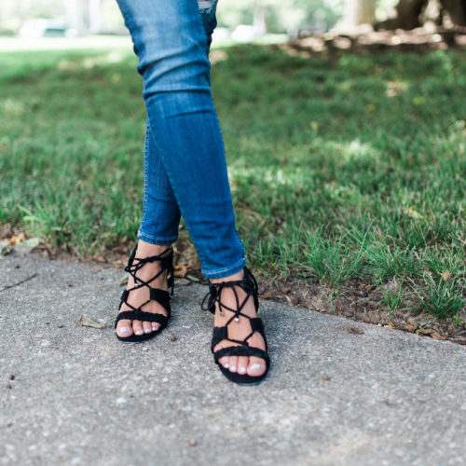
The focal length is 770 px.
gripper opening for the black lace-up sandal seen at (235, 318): 0.3 feet
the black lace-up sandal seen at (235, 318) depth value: 4.4 feet
